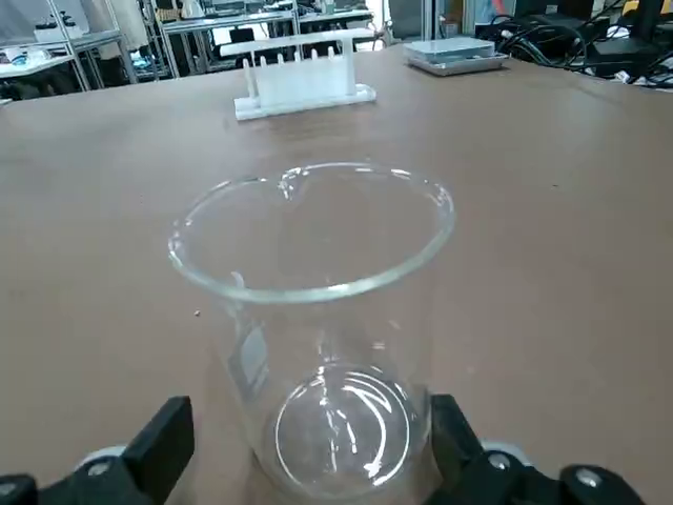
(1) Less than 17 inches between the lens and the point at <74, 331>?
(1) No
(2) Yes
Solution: (2)
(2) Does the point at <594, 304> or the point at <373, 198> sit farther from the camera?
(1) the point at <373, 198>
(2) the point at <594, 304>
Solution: (1)
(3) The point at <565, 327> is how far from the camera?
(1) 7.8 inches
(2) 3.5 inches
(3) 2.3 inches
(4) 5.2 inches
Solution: (1)
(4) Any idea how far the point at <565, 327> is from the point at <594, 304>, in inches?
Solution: 1.0 inches.
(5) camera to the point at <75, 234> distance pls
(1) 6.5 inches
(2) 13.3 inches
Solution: (2)
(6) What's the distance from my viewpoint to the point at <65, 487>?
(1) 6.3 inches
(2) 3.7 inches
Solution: (2)
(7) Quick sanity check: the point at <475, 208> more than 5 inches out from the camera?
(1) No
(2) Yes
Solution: (2)
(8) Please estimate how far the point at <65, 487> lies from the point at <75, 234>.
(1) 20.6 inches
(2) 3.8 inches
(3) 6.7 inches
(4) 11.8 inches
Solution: (4)
